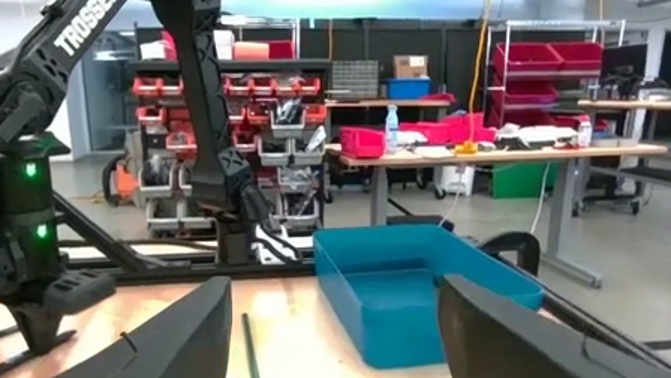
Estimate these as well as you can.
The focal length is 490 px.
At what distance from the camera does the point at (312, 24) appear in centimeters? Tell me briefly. Roughly 459 cm from the viewpoint.
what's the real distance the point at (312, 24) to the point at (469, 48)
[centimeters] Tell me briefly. Estimated: 150 cm.
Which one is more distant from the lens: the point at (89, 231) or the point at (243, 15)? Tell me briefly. Looks like the point at (243, 15).
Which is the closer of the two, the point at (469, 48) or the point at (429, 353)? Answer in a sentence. That's the point at (429, 353).
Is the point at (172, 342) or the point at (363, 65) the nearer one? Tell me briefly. the point at (172, 342)
